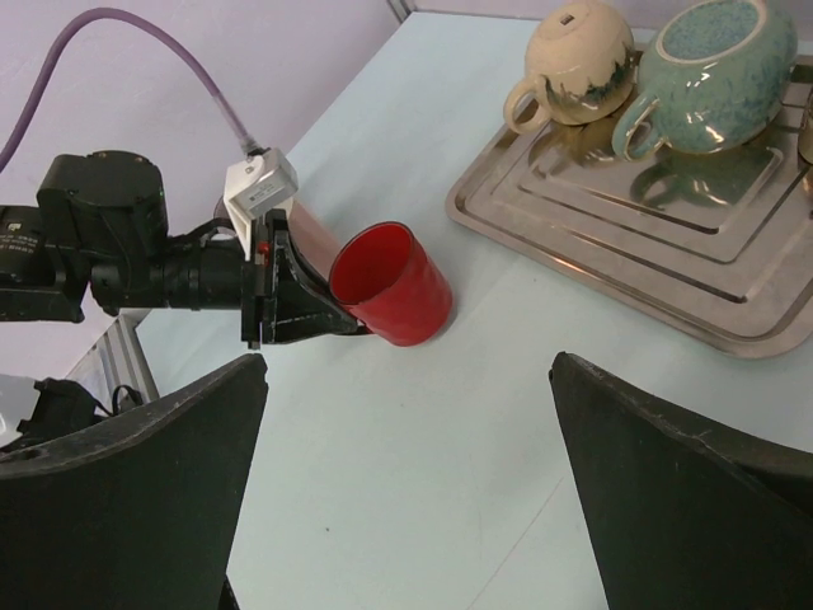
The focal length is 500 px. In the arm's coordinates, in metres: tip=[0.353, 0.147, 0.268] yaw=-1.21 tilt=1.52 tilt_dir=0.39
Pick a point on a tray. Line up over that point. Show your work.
Tray: pixel (695, 240)
Where the gripper would land: (597, 527)
Gap right in the image ≈ 0.119 m
Gap up in the image ≈ 0.193 m
Image right, in the arm's axes = (cos(yaw), sin(yaw)) = (cos(-1.21), sin(-1.21)) = (0.353, -0.936)
Image up, in the arm's axes = (-sin(yaw), cos(yaw)) = (0.936, 0.353)
Move = gap right × image right + gap up × image up = 0.119 × (0.353, -0.936) + 0.193 × (0.936, 0.353) = (0.223, -0.043) m
Target = tip + move = (0.353, 0.147) + (0.223, -0.043) = (0.576, 0.104) m
Length of the move = √(0.223² + (-0.043)²) = 0.227 m
Lined up to begin with (within 0.02 m)? 0.227 ≥ 0.02, so no
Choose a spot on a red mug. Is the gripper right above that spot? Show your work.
Red mug: pixel (385, 261)
Where the gripper would land: (597, 527)
Gap right in the image ≈ -0.134 m
Gap up in the image ≈ 0.242 m
Image right, in the arm's axes = (cos(yaw), sin(yaw)) = (cos(-1.21), sin(-1.21)) = (0.353, -0.936)
Image up, in the arm's axes = (-sin(yaw), cos(yaw)) = (0.936, 0.353)
Move = gap right × image right + gap up × image up = -0.134 × (0.353, -0.936) + 0.242 × (0.936, 0.353) = (0.179, 0.211) m
Target = tip + move = (0.353, 0.147) + (0.179, 0.211) = (0.532, 0.358) m
Length of the move = √(0.179² + 0.211²) = 0.277 m
Lined up (within 0.02 m)? 0.277 ≥ 0.02, so no
